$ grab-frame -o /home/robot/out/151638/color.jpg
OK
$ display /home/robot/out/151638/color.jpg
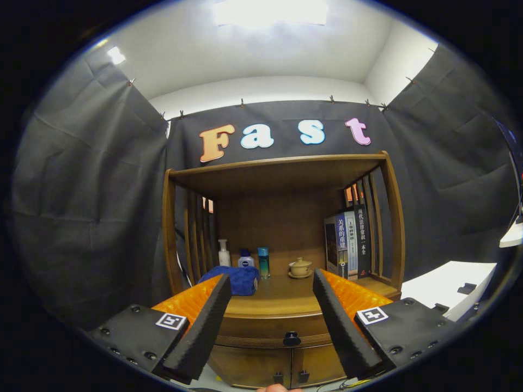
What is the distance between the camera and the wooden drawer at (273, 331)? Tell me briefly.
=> About 0.33 m from the camera.
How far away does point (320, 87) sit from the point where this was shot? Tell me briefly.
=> Maybe 1.96 m.
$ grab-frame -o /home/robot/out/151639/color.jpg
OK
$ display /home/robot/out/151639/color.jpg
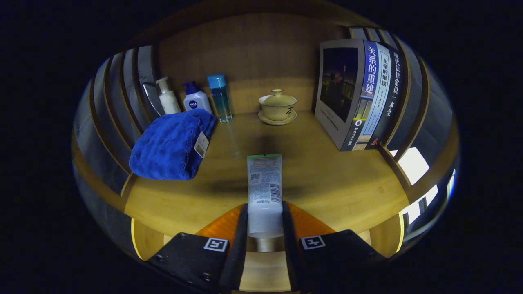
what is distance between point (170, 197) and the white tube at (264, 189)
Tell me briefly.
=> I get 0.17 m.
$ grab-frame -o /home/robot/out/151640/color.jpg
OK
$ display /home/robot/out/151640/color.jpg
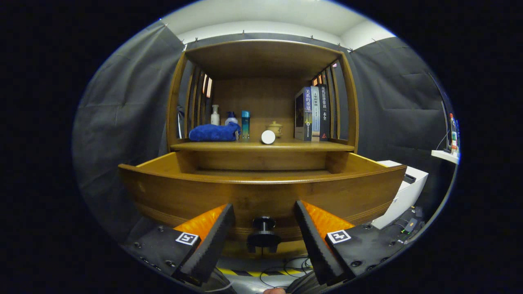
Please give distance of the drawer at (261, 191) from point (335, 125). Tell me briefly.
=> Somewhere around 0.47 m.
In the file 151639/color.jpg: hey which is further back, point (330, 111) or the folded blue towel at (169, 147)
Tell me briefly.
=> That's point (330, 111).
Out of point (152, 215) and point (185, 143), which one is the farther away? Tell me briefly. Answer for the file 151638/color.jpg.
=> Point (185, 143), I'd say.
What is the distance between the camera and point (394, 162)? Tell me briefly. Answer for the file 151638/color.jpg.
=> Roughly 1.33 m.
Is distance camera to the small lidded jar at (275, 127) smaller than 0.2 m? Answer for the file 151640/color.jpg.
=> No.
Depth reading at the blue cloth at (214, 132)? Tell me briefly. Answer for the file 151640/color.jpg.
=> Its depth is about 0.45 m.
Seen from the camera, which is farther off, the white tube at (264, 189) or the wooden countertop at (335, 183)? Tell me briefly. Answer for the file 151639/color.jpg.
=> The wooden countertop, it's more distant.
